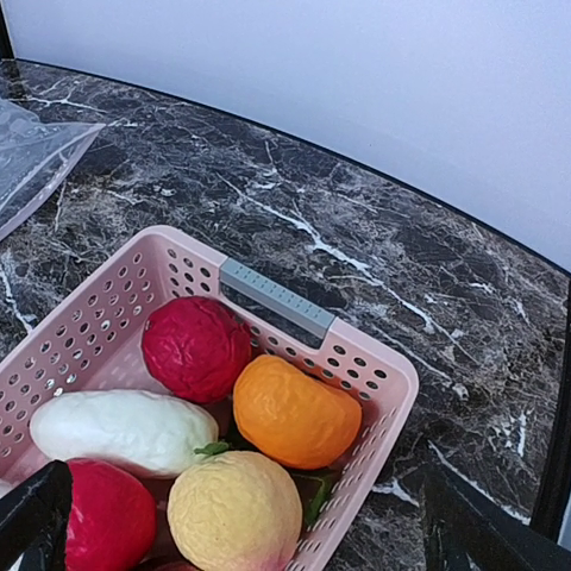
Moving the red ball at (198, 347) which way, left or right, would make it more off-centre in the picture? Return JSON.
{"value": "left"}
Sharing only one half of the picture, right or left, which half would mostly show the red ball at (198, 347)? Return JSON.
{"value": "left"}
